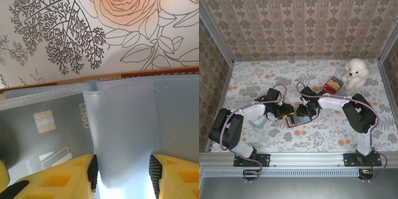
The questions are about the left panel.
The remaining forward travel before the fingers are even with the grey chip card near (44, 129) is 0.017 m.
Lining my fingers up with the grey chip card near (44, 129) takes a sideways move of 0.052 m to the left.
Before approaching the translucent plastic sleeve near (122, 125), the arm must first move 0.002 m to the left and 0.028 m up.
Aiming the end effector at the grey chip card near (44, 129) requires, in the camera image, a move up.
